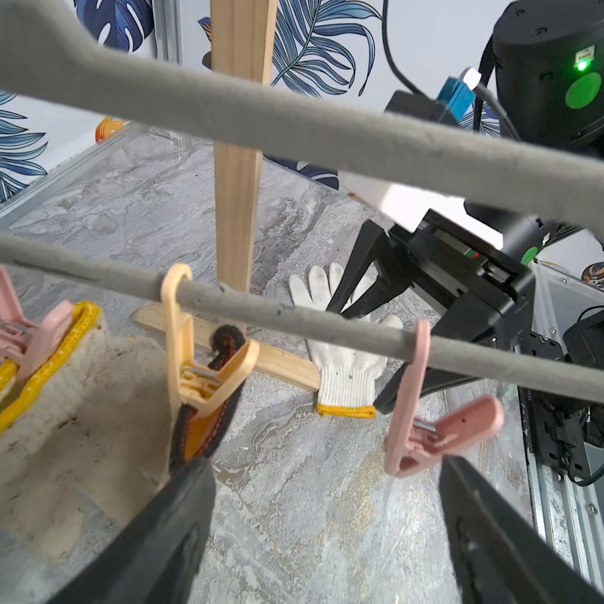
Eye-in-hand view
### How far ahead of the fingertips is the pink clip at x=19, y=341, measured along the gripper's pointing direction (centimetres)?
The pink clip at x=19, y=341: 6.1 centimetres.

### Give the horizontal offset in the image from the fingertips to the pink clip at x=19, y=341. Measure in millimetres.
It comes to 137 millimetres to the left.

